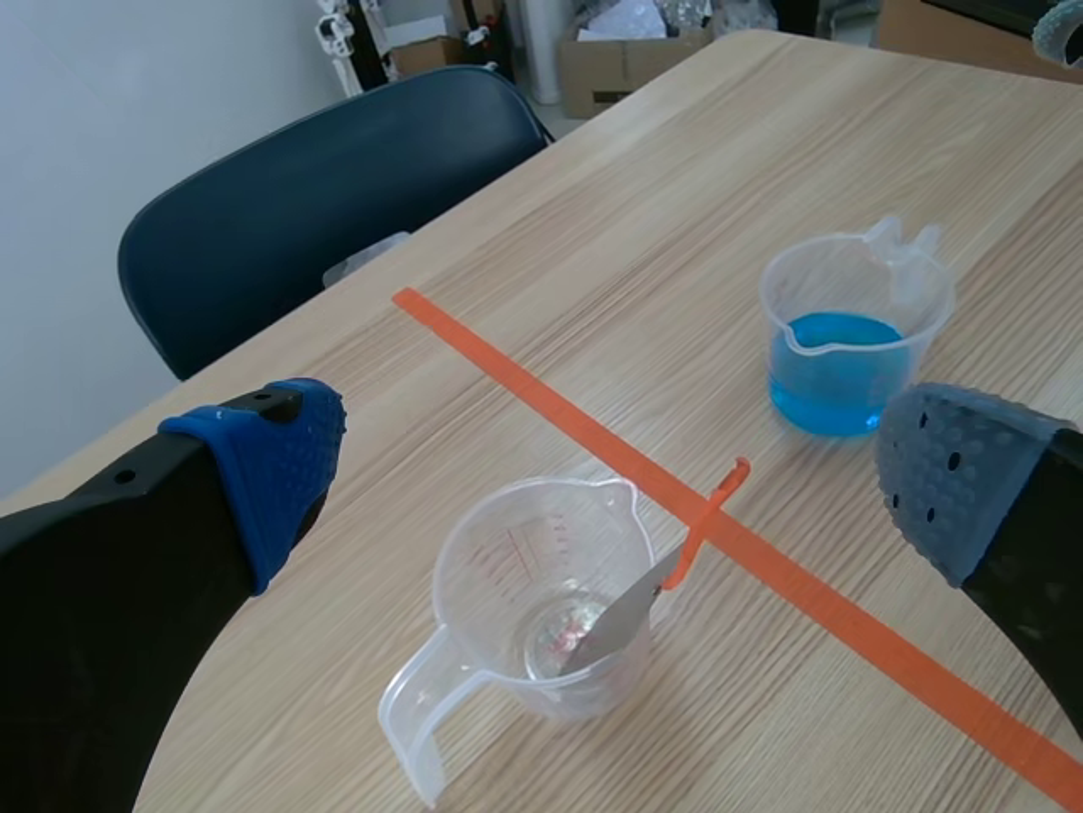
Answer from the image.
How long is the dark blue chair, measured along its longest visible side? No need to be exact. In the real world, the longest dimension of the dark blue chair is about 17 in.
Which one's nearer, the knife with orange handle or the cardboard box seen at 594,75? Checking the knife with orange handle against the cardboard box seen at 594,75, the one with less depth is the knife with orange handle.
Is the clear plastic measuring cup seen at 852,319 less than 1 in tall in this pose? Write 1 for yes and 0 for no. 0
